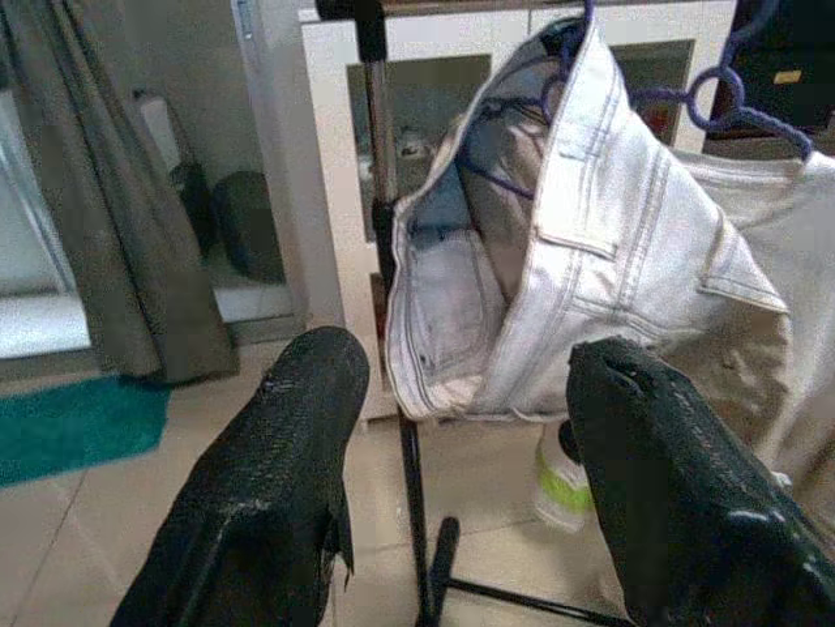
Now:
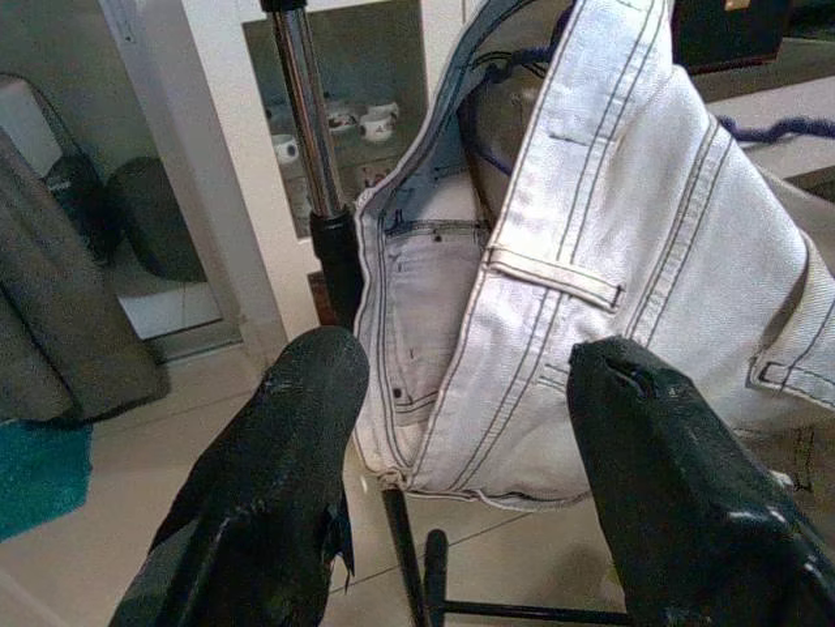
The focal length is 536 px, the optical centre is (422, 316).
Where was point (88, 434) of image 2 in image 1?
[168, 394]
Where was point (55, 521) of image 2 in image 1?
[133, 460]
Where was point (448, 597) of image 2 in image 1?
[452, 575]
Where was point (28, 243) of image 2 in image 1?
[153, 225]
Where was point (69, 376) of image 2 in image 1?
[163, 341]
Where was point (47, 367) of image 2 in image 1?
[148, 330]
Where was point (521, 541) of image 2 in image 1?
[528, 543]
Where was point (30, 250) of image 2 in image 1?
[154, 230]
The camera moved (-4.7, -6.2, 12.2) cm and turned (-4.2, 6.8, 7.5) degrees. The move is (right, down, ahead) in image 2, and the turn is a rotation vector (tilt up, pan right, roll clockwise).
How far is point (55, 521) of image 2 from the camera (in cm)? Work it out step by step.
Match in image 1: (133, 460)
Lens distortion: small
Without the rotation = (133, 460) rotated by (4.2, -6.8, -7.5) degrees = (73, 470)
Shift in y = 470 - 521 = -51 px
Pixels from centre = 470 - 316 = 154 px
Depth = (focal length × move down - pixels from centre × move ahead) / shift = (536 × (-6.2) - 154 × 12.2) / (-51) = (-3323.2 - 1878.8) / (-51) = -5202 / (-51) = 102.0 cm
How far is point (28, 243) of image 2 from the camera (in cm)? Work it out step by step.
Match in image 1: (153, 225)
Lens distortion: small
Without the rotation = (153, 225) rotated by (4.2, -6.8, -7.5) degrees = (50, 220)
Shift in y = 220 - 243 = -23 px
Pixels from centre = 220 - 316 = -96 px
Depth = (focal length × move down - pixels from centre × move ahead) / shift = (536 × (-6.2) - (-96) × 12.2) / (-23) = (-3323.2 - (-1171.2)) / (-23) = -2152 / (-23) = 93.6 cm
